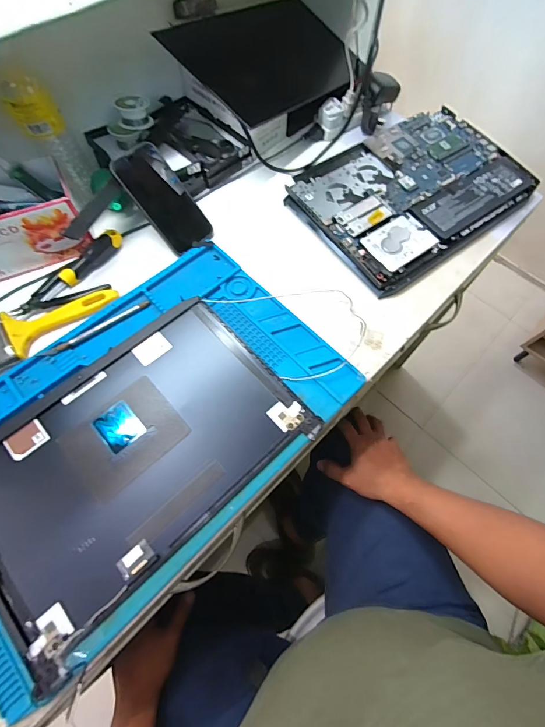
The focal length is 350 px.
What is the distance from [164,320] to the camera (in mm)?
474

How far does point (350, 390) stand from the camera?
0.437m

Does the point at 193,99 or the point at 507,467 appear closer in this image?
the point at 193,99

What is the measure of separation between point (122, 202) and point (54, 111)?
0.131 meters

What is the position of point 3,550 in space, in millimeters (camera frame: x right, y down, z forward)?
(-279, 194, 371)

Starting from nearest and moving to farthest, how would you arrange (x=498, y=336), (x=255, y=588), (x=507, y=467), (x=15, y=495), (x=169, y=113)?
(x=15, y=495), (x=169, y=113), (x=255, y=588), (x=507, y=467), (x=498, y=336)

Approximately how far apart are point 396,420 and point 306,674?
36.55 inches

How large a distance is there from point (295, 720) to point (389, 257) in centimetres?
51.6

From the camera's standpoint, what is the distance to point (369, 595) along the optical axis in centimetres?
49.8

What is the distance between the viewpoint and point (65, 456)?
407mm

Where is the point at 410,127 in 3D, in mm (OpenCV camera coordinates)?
(248, -426, 607)

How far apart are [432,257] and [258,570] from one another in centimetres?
91.2

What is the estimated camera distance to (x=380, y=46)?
1087 millimetres

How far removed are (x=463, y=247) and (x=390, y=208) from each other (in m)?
0.128

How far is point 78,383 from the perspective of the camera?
1.425 feet

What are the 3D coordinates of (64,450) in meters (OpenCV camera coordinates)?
(-0.241, 0.100, 0.409)

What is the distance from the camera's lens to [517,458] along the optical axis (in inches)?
44.13

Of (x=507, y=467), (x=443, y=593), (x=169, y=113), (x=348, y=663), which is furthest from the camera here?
(x=507, y=467)

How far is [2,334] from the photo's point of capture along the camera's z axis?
448 mm

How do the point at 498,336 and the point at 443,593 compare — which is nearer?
the point at 443,593

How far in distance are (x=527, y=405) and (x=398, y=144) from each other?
102.7 cm

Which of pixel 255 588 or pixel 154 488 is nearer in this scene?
pixel 154 488

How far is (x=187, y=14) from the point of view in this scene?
21.44 inches
